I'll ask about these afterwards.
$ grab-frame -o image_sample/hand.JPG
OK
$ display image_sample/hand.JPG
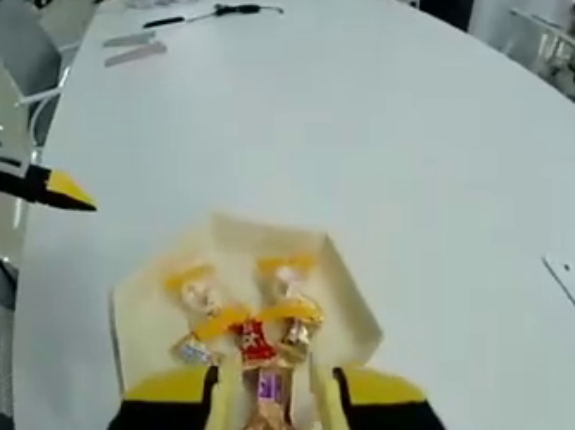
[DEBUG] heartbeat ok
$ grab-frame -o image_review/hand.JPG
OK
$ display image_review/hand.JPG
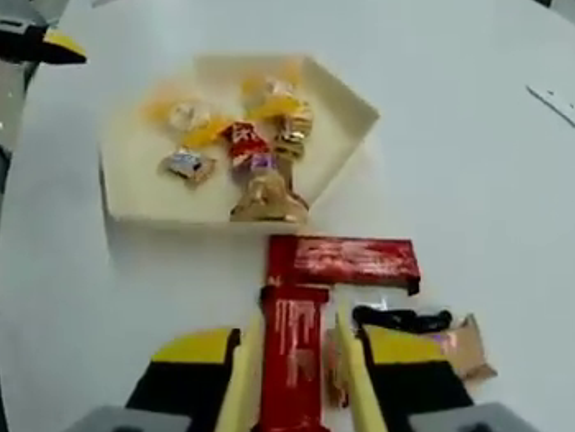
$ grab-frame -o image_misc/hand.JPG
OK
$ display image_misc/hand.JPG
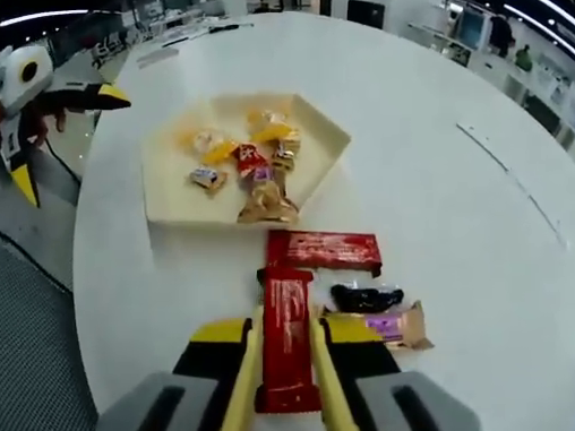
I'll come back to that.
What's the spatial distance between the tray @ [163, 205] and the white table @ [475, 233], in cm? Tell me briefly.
~31.1 cm

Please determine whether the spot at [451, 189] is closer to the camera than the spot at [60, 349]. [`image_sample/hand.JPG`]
No.

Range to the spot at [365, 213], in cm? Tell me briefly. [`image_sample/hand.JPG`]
Close to 40.1 cm.

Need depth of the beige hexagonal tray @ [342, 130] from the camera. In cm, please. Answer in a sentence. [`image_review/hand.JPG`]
It's about 26.3 cm away.

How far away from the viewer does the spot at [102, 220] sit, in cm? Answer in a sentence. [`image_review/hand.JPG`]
It's 22.8 cm away.

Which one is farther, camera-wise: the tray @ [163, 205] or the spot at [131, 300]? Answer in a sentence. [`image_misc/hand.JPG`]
The tray @ [163, 205] is deeper.

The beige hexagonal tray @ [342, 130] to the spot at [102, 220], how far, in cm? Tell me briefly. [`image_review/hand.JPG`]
About 19.7 cm apart.

